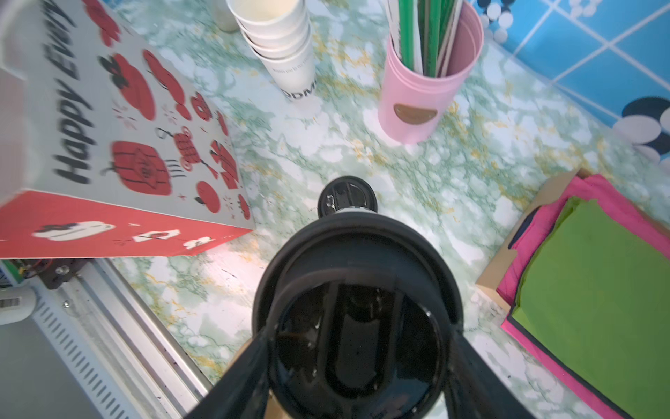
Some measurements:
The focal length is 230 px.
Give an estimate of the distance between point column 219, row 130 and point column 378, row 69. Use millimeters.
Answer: roughly 290 millimeters
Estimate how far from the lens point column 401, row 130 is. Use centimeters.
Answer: roughly 36 centimeters
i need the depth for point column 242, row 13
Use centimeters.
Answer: roughly 28 centimeters
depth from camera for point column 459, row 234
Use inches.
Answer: roughly 15 inches
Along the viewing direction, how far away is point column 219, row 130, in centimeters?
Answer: roughly 37 centimeters
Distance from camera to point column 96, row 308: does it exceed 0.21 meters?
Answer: yes
